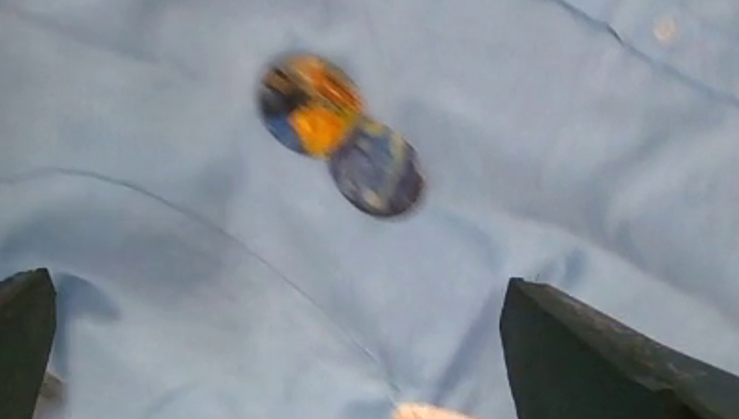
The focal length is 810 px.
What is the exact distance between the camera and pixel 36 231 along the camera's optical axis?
29.0 cm

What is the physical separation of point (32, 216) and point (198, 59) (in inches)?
3.49

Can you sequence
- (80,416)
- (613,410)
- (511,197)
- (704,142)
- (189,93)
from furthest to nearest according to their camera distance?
(704,142), (511,197), (189,93), (80,416), (613,410)

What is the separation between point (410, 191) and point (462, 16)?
0.080m

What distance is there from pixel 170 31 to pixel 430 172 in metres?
0.122

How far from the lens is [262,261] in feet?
1.058

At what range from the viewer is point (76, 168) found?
296mm

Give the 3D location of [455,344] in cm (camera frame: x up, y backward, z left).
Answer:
(-5.8, -35.4, -3.5)

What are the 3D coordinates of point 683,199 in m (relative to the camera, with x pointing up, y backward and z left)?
(0.005, -0.390, -0.143)

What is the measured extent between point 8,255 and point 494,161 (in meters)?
0.203

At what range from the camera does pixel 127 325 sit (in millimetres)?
295

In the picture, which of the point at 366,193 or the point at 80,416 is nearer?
the point at 80,416

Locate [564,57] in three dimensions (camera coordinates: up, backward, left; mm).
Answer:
(68, -371, -85)

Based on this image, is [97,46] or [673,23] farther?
[673,23]

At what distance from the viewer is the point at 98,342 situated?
291 millimetres

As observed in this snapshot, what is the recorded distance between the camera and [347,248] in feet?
1.105

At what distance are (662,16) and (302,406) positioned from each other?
24.2 centimetres

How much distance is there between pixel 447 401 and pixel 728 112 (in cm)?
19.1

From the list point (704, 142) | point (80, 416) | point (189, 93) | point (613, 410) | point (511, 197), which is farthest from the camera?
point (704, 142)

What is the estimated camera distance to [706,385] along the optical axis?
9.8 cm

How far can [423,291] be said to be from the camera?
34.7cm

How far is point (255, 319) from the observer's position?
0.309 metres

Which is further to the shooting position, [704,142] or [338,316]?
[704,142]
